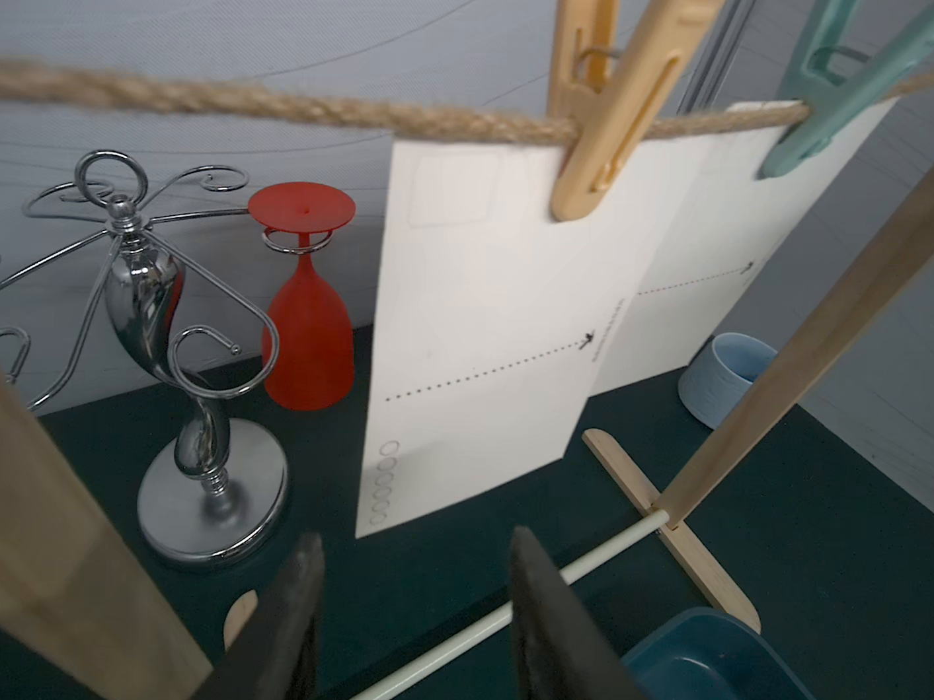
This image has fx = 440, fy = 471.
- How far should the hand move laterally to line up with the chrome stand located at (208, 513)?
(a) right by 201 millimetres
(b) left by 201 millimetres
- (b) left by 201 millimetres
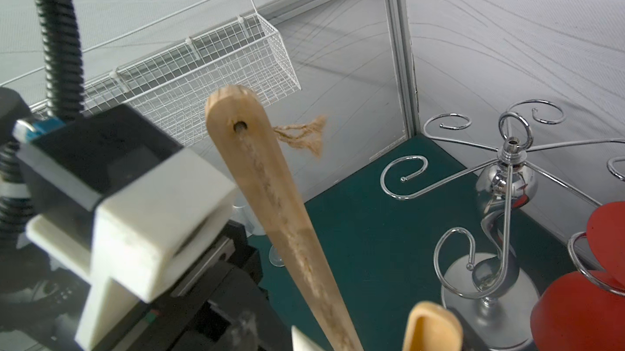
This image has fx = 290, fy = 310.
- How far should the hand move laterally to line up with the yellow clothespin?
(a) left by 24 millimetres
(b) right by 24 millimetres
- (b) right by 24 millimetres
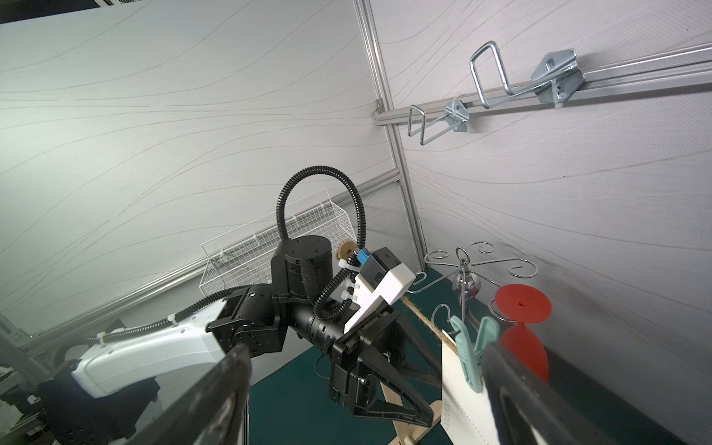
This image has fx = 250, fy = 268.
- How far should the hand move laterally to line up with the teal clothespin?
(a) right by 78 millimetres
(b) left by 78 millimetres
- (a) right by 78 millimetres
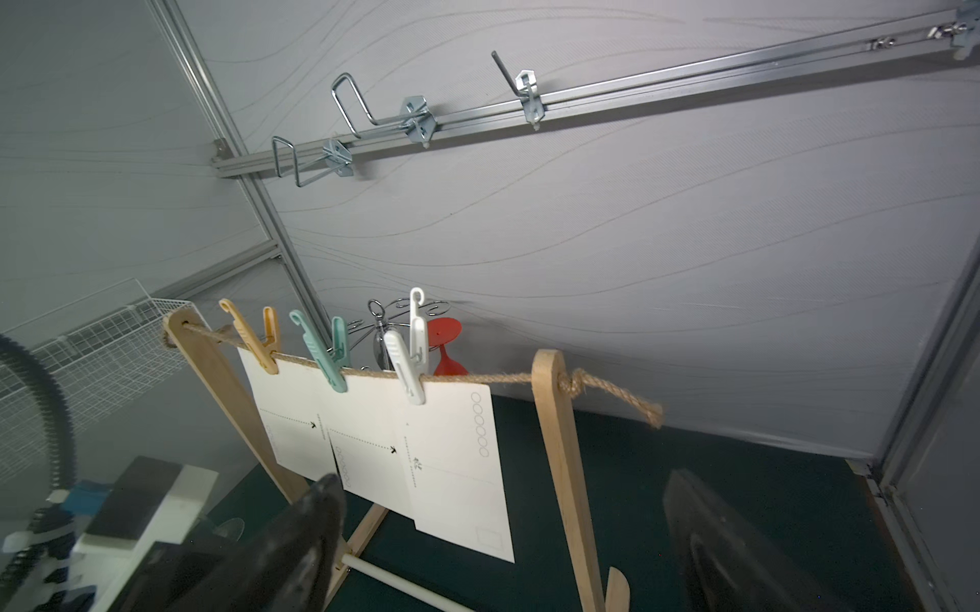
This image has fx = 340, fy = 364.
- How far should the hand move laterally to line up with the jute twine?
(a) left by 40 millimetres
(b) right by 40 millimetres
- (b) right by 40 millimetres
